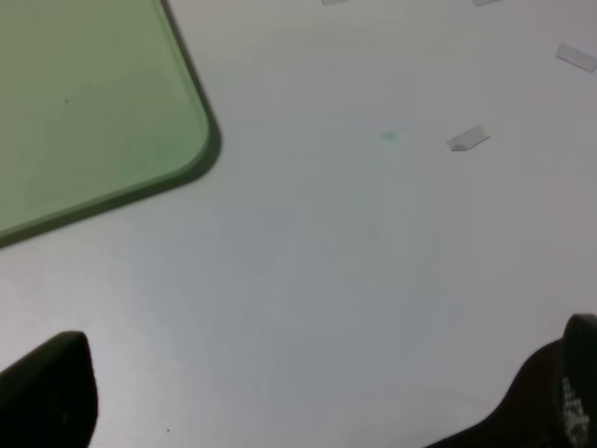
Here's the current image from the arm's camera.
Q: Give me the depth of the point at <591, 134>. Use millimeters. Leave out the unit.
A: 391
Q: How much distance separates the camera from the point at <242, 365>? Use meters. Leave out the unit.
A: 0.332
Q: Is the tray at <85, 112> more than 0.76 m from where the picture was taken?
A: No
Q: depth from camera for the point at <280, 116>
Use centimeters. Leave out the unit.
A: 39.7
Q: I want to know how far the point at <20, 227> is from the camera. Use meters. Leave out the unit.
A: 0.358
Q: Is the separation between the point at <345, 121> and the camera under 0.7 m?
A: Yes
